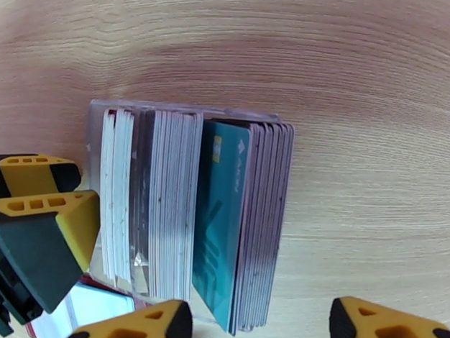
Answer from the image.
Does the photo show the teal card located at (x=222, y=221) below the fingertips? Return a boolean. False
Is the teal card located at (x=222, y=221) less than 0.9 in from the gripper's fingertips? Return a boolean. False
